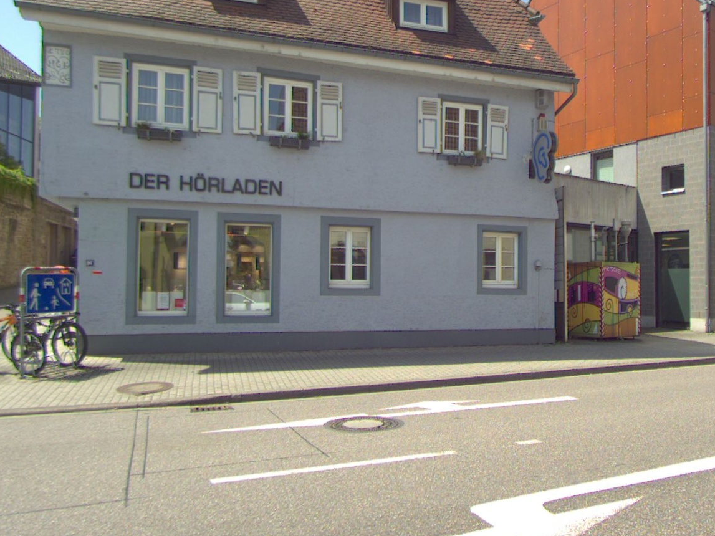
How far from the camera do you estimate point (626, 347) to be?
41.9ft

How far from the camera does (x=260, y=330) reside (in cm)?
1218

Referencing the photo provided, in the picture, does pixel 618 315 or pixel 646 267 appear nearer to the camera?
pixel 618 315

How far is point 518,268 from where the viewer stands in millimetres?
13600

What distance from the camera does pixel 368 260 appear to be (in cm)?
1286

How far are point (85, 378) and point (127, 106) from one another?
4.86 meters

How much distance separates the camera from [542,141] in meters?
13.0

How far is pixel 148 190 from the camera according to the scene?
11.6 meters

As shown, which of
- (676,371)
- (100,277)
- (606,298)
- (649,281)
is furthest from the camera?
(649,281)

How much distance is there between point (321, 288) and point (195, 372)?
3397 mm

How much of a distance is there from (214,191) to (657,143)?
47.4ft

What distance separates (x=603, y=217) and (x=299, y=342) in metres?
11.4

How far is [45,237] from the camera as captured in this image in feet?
107

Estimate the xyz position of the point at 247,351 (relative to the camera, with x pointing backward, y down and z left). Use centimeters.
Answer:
(-1175, 151, 205)

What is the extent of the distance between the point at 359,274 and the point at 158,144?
19.2 ft

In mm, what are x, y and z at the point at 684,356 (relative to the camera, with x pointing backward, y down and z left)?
(-11926, 1720, -6630)

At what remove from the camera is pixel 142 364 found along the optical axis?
10.4m

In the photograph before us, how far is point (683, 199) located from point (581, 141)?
4533 mm

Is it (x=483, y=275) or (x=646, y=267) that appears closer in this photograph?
(x=483, y=275)

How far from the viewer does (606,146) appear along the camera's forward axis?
817 inches

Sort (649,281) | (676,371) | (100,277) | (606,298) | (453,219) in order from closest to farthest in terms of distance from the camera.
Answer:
(676,371) < (100,277) < (453,219) < (606,298) < (649,281)

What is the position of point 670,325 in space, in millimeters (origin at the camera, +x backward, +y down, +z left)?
(-18598, 1726, -9857)

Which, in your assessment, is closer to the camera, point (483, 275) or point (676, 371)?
point (676, 371)
